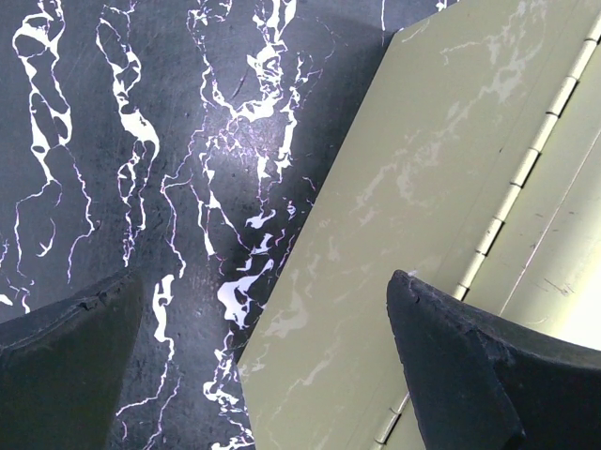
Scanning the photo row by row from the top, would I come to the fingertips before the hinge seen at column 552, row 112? no
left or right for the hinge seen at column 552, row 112 right
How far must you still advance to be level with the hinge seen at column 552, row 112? 2.8 cm
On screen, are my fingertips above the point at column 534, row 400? yes
